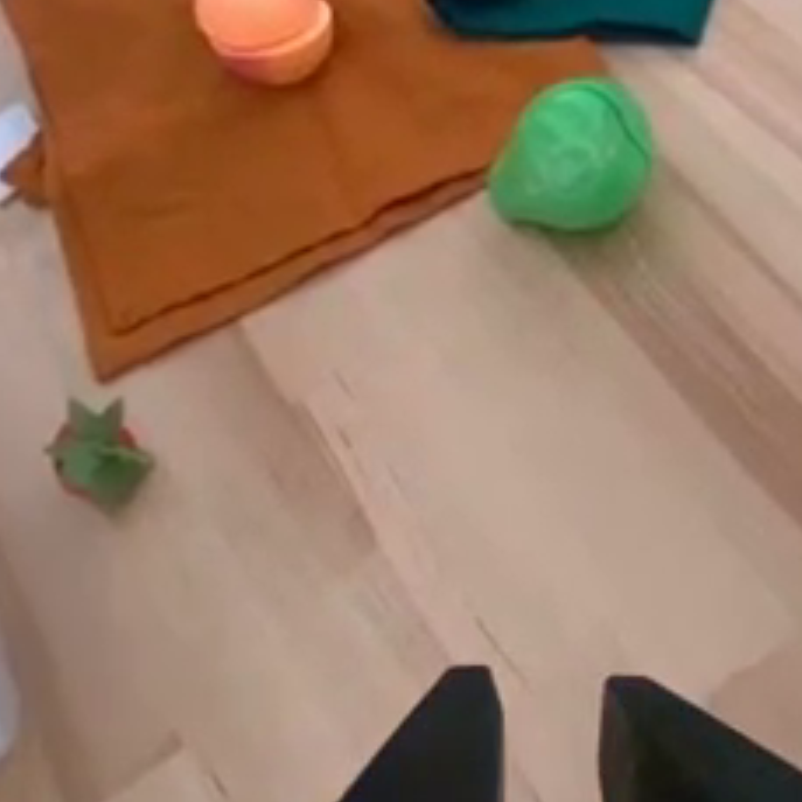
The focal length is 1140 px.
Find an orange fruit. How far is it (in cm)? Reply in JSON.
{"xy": [257, 8], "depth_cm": 46.1}
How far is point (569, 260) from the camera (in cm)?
41.5
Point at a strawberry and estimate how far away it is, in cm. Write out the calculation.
Pixel: (99, 446)
Edges: (63, 425), (146, 477)
Span in the image = sqrt((146 - 63)^2 + (477 - 425)^2) = 98 px
True span ≈ 3.6 cm
Depth = focal length * true span / span in the image = 1140 * 3.6 / 98 = 41.9 cm
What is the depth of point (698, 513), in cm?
36.2
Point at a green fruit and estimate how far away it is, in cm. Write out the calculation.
Pixel: (572, 155)
Edges: (499, 155), (653, 155)
Span in the image = 653 - 499 = 154 px
True span ≈ 5.3 cm
Depth = focal length * true span / span in the image = 1140 * 5.3 / 154 = 39.2 cm
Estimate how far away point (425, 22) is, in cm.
47.6
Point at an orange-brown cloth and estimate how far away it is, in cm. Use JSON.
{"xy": [250, 152], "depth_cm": 47.9}
